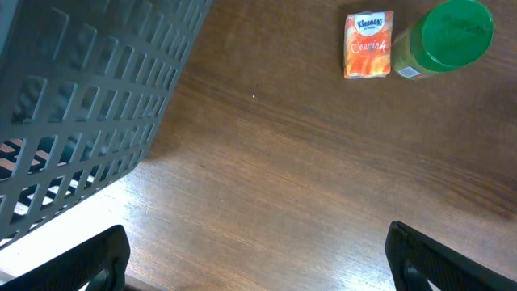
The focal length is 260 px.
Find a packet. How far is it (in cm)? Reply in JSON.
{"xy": [368, 27], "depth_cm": 31.5}
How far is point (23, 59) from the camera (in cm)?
12.1
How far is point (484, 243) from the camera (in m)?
0.35
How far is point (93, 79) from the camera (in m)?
0.18
